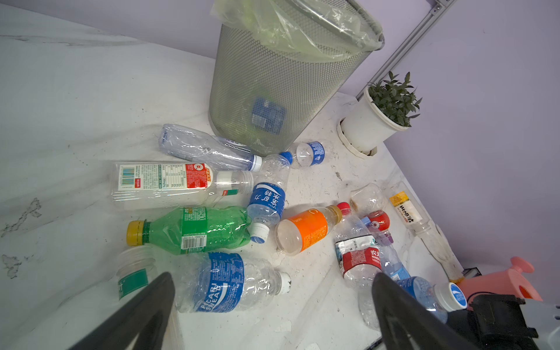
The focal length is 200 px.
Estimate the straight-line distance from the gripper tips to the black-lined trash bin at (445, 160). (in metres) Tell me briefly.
I can't spot any black-lined trash bin.

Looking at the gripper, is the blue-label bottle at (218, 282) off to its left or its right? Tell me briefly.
Left.

